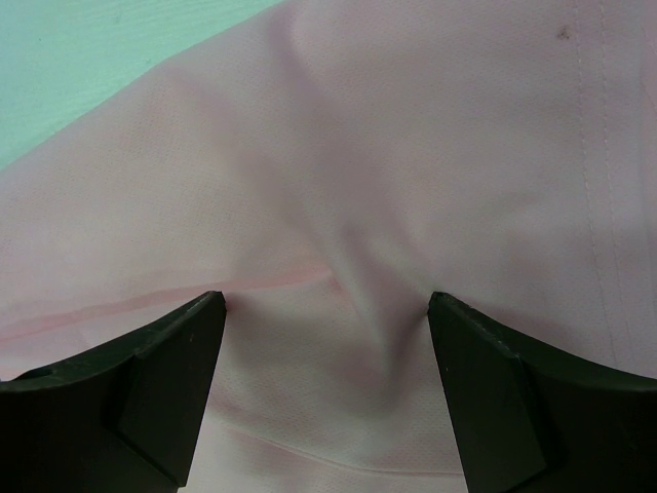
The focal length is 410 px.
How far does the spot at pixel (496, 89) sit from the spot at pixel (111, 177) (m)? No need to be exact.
0.15
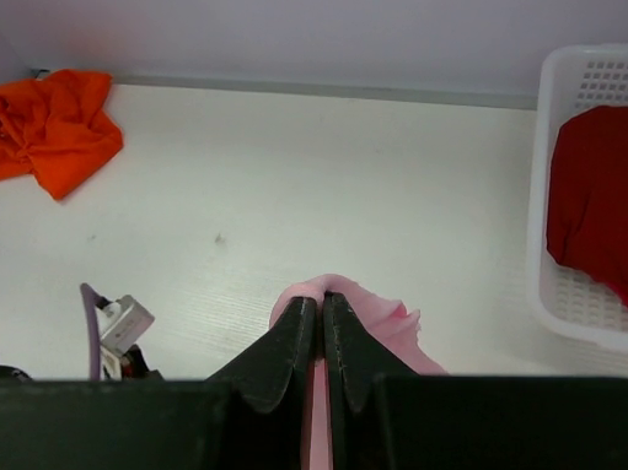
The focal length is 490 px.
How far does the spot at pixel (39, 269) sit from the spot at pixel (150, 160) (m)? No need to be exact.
0.22
